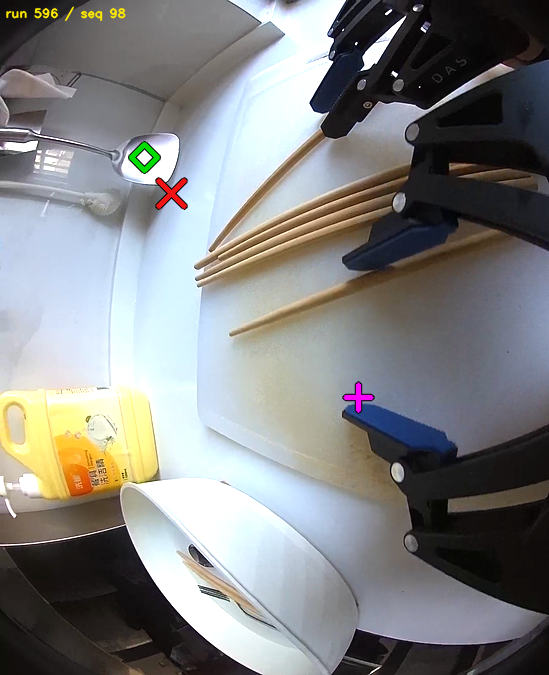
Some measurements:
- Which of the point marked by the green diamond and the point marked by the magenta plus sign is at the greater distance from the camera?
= point marked by the green diamond
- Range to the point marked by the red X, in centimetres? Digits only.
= 28.9
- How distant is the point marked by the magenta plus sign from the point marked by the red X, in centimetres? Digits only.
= 33.7
